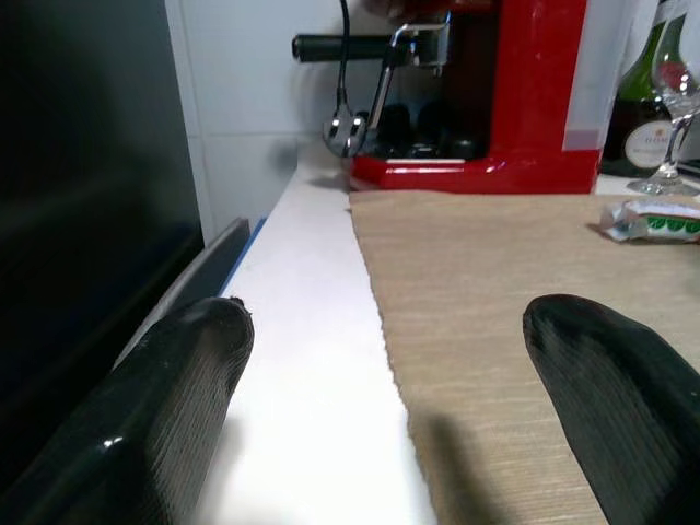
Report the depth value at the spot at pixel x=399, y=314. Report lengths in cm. roughly 23.0cm
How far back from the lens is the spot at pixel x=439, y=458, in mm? roughly 141mm
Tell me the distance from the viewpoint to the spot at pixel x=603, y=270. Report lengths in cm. roughly 28.3cm
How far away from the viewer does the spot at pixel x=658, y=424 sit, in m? roughly 0.060m
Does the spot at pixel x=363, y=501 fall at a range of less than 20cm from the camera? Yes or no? yes
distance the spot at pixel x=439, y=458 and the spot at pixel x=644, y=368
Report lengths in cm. roughly 9.0cm
